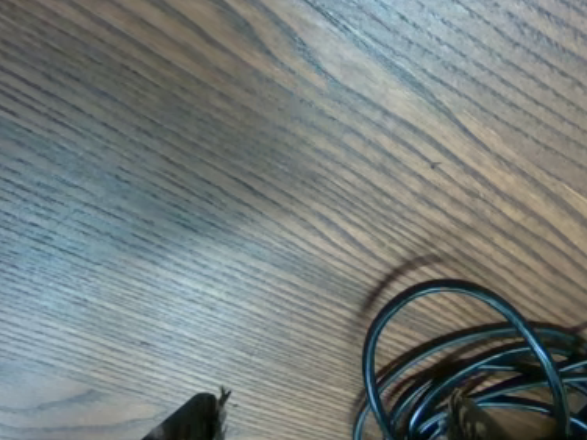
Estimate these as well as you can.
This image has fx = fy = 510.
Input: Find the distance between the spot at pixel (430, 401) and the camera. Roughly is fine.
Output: 0.22 m.
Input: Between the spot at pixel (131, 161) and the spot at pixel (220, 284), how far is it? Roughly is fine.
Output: 0.05 m.
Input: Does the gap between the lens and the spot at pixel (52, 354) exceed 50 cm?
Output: No.
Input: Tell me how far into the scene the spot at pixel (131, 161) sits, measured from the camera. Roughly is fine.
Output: 0.16 m.
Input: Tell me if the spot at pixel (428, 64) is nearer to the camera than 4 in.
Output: No.
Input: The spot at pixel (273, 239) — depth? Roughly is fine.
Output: 0.18 m.
